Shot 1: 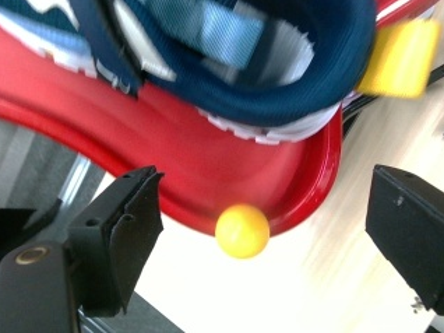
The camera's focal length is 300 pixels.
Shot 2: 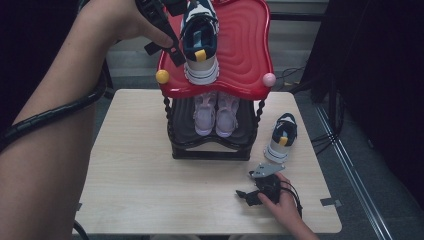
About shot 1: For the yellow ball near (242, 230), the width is 31 mm.
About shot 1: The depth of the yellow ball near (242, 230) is 168 mm.
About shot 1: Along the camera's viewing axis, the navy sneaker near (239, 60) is 136 mm out.
